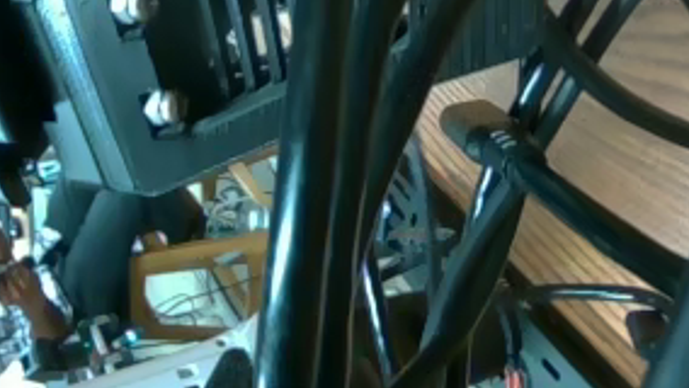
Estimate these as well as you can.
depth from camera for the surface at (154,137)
136mm

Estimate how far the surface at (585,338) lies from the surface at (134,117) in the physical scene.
409mm

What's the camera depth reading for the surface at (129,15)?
122mm

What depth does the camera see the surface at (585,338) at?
487mm

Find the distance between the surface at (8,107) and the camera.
136mm

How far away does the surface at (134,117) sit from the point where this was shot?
133mm

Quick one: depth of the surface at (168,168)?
140mm

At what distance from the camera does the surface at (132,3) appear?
121mm

